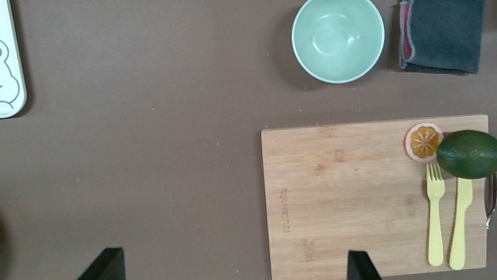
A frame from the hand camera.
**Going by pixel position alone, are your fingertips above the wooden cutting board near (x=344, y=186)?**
no

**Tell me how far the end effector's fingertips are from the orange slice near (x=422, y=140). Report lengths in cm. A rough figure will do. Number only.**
45

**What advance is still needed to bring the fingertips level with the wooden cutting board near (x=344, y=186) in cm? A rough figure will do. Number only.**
38

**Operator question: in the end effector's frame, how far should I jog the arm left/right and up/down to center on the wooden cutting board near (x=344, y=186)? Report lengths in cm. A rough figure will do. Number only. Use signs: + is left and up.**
-13, -8

